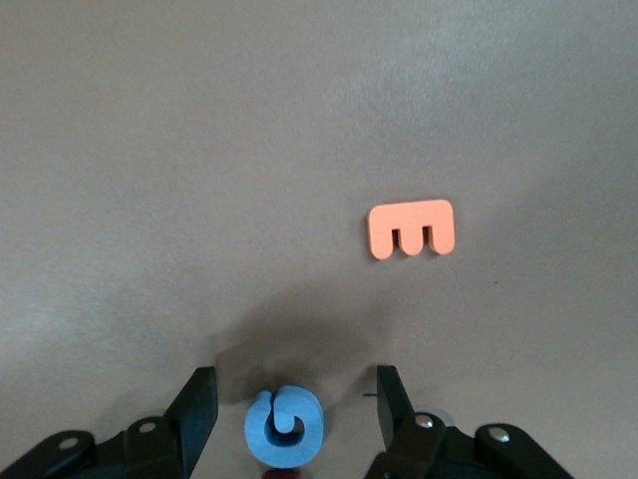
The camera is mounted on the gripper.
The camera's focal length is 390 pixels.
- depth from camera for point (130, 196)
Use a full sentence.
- The distance from the camera to point (130, 196) is 15.0 cm.
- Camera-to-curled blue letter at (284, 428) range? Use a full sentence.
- The estimated depth of the curled blue letter at (284, 428) from the camera is 15.1 cm.
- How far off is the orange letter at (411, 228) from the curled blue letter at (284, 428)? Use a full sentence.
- The estimated distance from the orange letter at (411, 228) to the curled blue letter at (284, 428) is 9.2 cm.
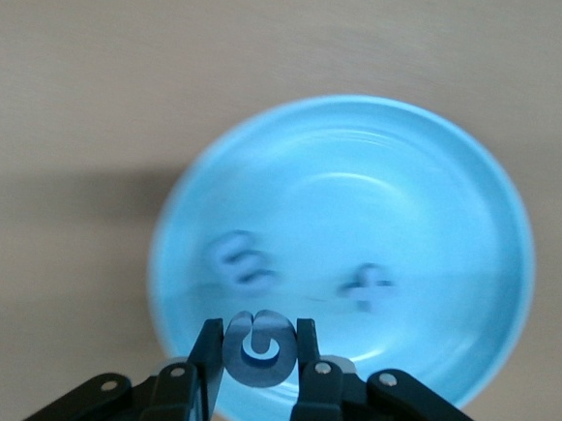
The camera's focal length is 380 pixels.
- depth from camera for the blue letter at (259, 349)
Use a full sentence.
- The distance from the camera to the blue letter at (259, 349) is 14.0 cm.
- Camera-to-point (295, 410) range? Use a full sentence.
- The estimated depth of point (295, 410) from the camera is 9.1 cm.
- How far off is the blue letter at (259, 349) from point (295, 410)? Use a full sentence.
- The estimated distance from the blue letter at (259, 349) to point (295, 410) is 5.0 cm.
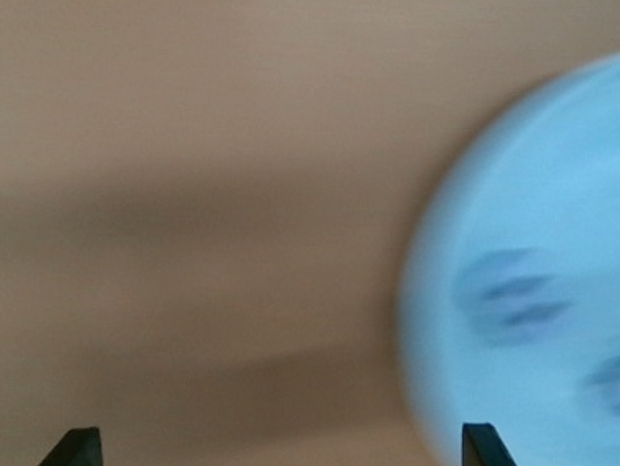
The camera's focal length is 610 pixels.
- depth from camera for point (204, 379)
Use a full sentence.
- The distance from the camera to point (204, 379) is 25.1 cm.
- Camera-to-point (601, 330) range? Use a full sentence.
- The estimated depth of point (601, 330) from the camera is 23.9 cm.
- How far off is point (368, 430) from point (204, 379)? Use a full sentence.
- The estimated distance from point (368, 430) to point (204, 379) is 7.1 cm.
